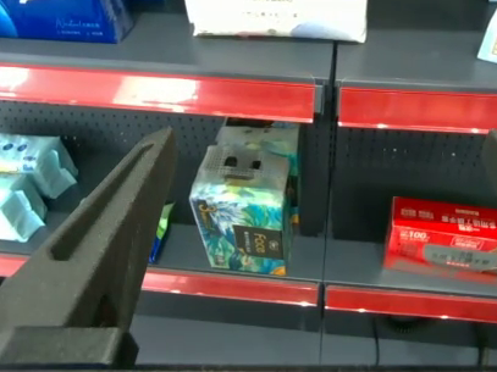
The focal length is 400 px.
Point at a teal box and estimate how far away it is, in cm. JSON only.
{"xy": [238, 201], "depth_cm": 55.7}
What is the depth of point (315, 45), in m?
0.459
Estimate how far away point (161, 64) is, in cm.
41.3
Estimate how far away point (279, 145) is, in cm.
63.6
